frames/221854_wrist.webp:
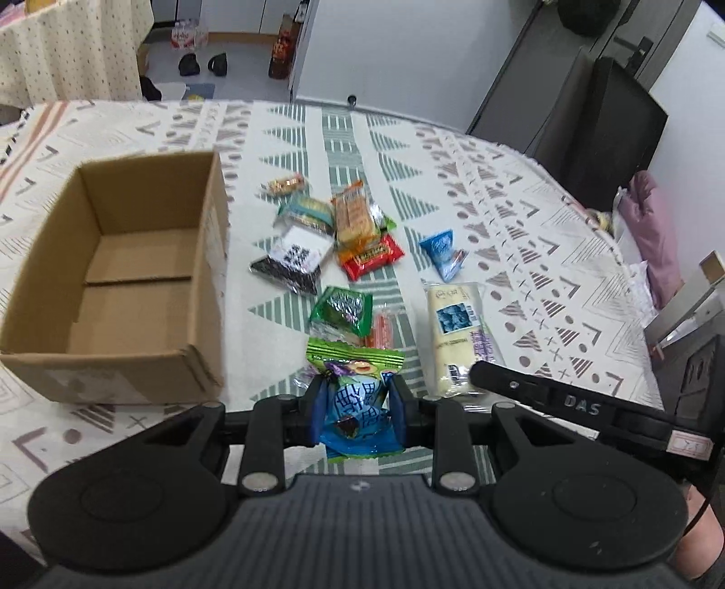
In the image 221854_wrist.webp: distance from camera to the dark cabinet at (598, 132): 0.56 m
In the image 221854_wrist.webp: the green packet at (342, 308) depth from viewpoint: 0.30 m
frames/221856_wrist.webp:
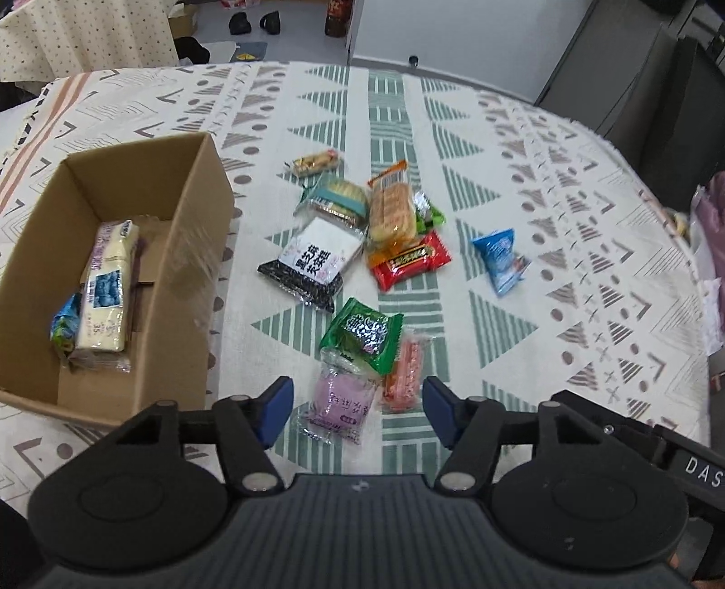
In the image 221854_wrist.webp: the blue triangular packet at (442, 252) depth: 0.39 m
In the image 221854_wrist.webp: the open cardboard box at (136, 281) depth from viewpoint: 0.27 m
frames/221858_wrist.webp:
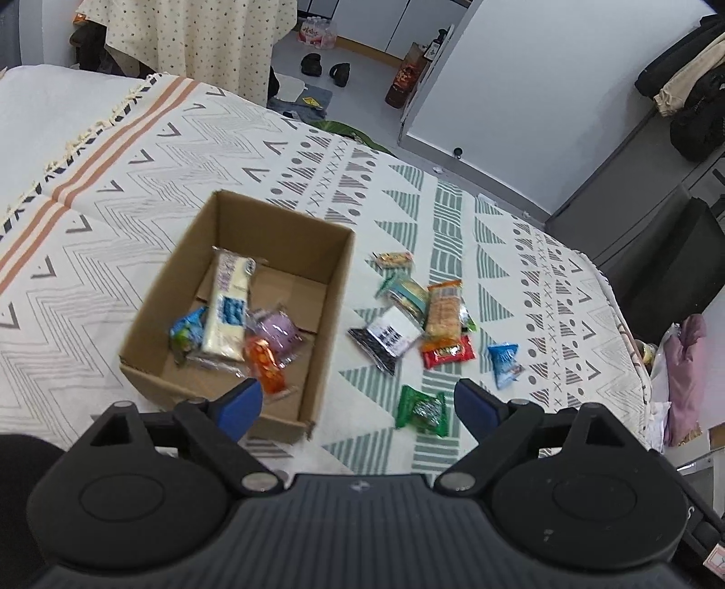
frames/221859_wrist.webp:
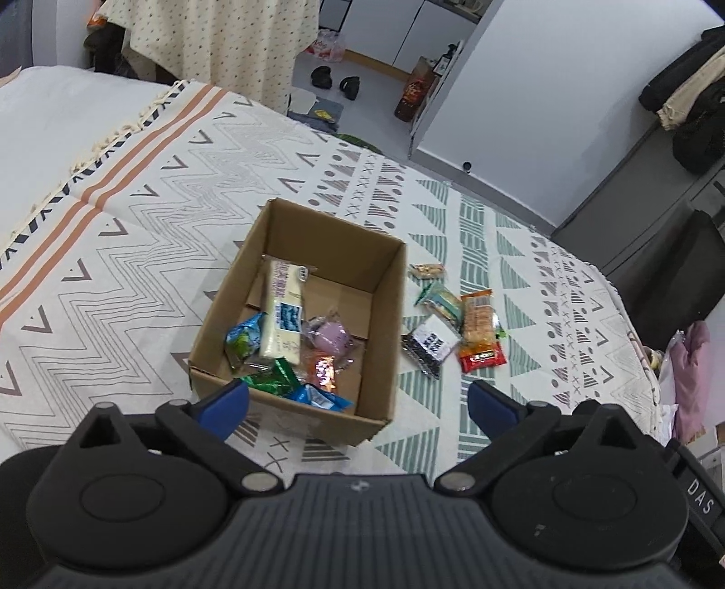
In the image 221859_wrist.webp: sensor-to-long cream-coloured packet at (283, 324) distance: 0.33 m
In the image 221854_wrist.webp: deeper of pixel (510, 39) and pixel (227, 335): Pixel (510, 39)
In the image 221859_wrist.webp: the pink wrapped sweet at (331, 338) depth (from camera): 0.34 m
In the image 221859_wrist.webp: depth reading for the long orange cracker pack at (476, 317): 0.44 m
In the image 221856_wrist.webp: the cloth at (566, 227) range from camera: 0.37 m
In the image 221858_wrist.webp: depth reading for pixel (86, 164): 0.38 m
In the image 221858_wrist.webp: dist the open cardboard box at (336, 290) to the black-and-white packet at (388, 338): 0.10 m
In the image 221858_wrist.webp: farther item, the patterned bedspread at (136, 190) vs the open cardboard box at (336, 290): The patterned bedspread
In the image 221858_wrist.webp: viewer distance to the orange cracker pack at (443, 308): 0.42 m
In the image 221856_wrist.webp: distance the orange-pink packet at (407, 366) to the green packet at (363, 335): 0.04 m
